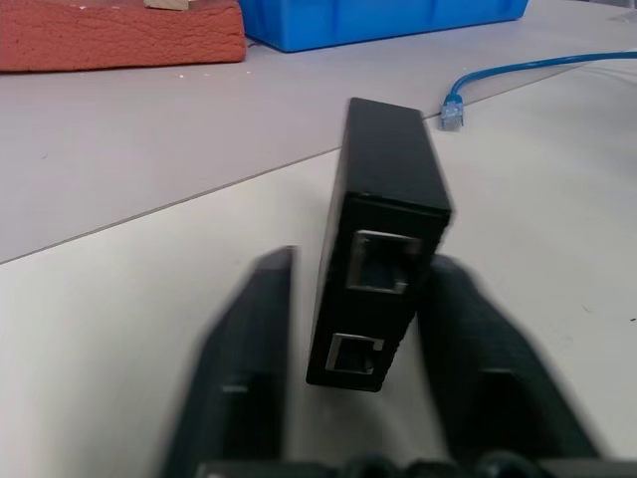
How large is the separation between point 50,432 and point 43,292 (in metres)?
0.052

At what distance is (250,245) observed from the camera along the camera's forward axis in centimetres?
14.5

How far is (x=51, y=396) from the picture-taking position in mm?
97

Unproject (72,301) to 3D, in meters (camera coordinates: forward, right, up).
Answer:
(0.122, -0.077, -0.019)

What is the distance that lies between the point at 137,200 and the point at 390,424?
134 mm

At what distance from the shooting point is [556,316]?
0.124 meters

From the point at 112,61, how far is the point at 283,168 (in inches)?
7.27

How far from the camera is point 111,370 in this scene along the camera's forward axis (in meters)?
0.104

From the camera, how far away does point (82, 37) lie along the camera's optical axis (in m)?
0.262

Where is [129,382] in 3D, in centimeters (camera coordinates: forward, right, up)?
(10.1, -4.9, -3.7)

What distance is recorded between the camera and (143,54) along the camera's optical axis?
0.279m

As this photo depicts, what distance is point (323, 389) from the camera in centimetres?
10.0

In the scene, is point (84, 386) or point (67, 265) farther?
point (67, 265)

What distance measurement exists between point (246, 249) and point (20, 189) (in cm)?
10.9

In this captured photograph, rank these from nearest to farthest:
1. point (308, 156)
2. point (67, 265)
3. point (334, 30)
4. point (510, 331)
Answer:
1. point (510, 331)
2. point (67, 265)
3. point (308, 156)
4. point (334, 30)

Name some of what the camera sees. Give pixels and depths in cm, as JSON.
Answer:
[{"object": "small black box", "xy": [383, 234], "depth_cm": 7.3}]

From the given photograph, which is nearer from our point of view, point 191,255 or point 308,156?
point 191,255

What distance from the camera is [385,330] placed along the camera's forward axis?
8.7 cm
